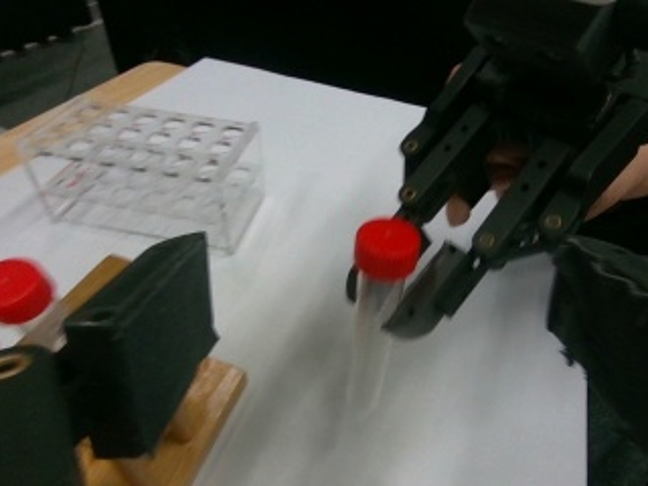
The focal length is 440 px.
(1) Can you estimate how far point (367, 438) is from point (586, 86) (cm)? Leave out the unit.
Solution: 20.0
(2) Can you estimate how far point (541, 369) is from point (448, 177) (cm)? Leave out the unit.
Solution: 16.9
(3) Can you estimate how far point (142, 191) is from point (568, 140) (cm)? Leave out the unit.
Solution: 27.1
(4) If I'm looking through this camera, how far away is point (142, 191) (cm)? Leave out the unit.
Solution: 31.7
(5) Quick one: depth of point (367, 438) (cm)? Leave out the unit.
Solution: 24.3
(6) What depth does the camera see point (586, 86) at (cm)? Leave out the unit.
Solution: 15.0
